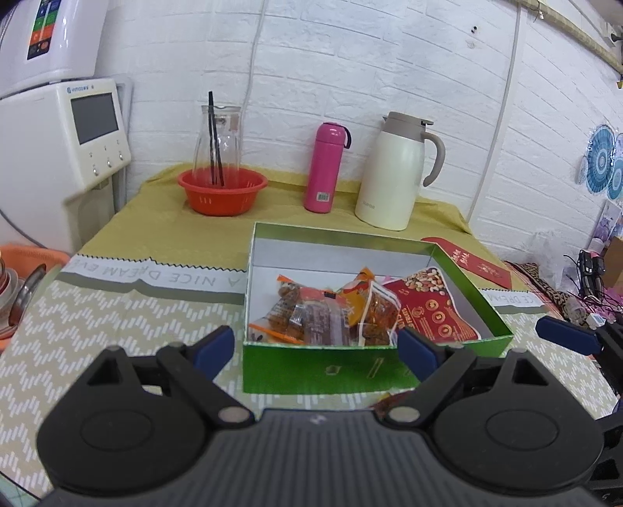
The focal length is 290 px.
**Question:** Quick one: depth of the spot at column 546, row 214?
A. 32.7 in
B. 15.0 in
**Answer:** A

**Question:** how far is the spot at column 184, row 459 from the spot at column 546, row 214 in real life
A. 113.5 in
B. 72.9 in
C. 176.6 in
D. 46.8 in
**Answer:** D

**Question:** Would you say the spot at column 82, row 210 is behind the spot at column 184, row 459, depth-wise, from the camera's view?
A. Yes
B. No
**Answer:** A

